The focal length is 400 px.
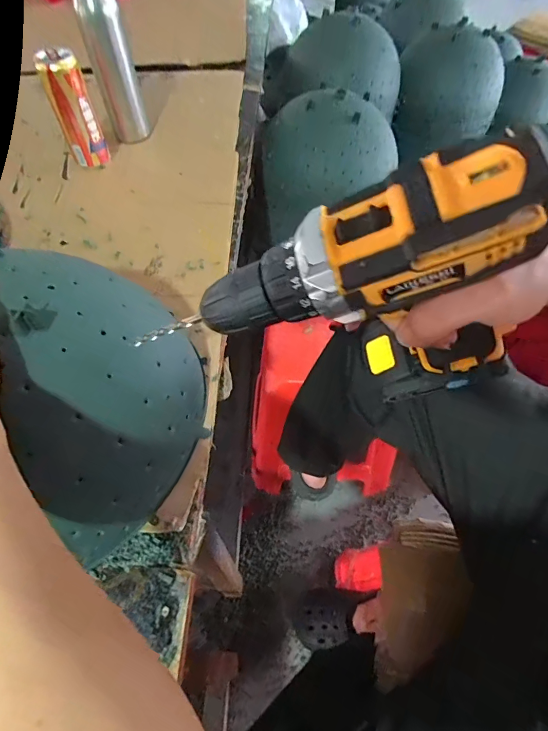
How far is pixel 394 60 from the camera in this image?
1.043 meters

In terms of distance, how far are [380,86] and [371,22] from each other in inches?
5.53

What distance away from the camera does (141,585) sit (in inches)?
11.79

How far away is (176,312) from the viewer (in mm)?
465

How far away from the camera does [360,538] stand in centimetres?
100.9

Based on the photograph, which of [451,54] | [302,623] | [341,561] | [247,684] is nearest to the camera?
[302,623]

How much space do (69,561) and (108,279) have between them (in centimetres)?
22.7

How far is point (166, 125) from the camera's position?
2.551 ft

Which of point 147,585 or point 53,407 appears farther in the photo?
point 147,585

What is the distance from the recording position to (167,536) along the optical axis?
322mm

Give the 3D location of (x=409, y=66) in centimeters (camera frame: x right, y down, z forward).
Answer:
(36.2, -79.5, 106.3)

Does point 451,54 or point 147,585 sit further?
point 451,54

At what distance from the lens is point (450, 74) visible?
3.520 ft

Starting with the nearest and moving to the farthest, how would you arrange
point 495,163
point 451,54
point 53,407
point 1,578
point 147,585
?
point 1,578 → point 495,163 → point 53,407 → point 147,585 → point 451,54

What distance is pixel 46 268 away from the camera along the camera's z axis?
30.3 centimetres

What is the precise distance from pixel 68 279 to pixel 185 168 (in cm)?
45.4

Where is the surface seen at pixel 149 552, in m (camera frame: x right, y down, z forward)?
(-0.098, 0.147, 0.314)

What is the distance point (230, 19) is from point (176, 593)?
1.445 m

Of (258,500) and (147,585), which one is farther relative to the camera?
(258,500)

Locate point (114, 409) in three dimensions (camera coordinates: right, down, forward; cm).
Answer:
(-11.1, 3.1, 27.8)

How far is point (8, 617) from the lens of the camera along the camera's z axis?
0.458 feet

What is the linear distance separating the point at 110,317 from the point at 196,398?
10.3 cm

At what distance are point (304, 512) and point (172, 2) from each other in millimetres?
1458
